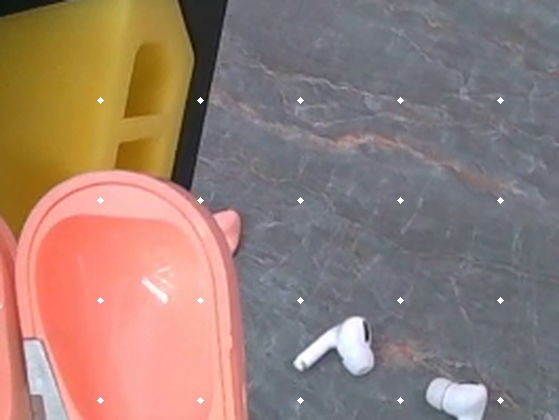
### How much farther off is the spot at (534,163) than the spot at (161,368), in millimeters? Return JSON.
{"answer_mm": 315}

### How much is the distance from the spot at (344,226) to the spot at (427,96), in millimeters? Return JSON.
{"answer_mm": 93}

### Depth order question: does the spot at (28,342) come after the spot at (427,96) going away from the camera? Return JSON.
{"answer": false}

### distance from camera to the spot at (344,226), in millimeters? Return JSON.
{"answer_mm": 374}

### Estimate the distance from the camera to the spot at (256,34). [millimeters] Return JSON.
{"answer_mm": 444}

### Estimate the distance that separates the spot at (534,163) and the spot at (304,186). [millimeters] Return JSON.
{"answer_mm": 112}

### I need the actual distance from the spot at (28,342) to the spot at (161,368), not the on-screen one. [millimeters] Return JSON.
{"answer_mm": 14}

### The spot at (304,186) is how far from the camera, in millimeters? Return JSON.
{"answer_mm": 386}

